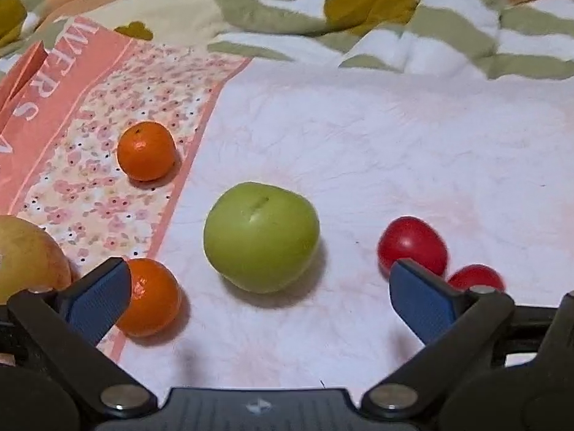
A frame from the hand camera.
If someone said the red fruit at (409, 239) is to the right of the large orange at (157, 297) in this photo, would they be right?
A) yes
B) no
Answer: A)
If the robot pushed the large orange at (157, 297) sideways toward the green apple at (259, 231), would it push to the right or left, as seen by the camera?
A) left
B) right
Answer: B)
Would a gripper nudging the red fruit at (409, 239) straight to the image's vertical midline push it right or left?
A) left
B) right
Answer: A)
